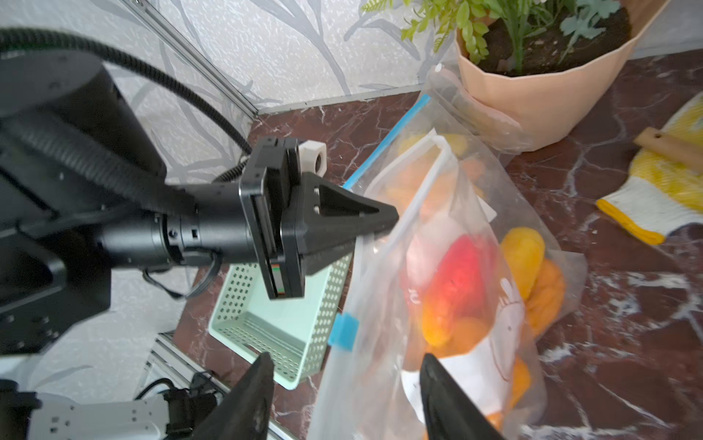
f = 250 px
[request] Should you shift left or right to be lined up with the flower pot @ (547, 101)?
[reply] right
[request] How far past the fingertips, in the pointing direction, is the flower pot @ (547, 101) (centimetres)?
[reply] roughly 26.5cm
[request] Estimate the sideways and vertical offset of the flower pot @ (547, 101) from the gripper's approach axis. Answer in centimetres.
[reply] right 24.4cm, up 7.5cm
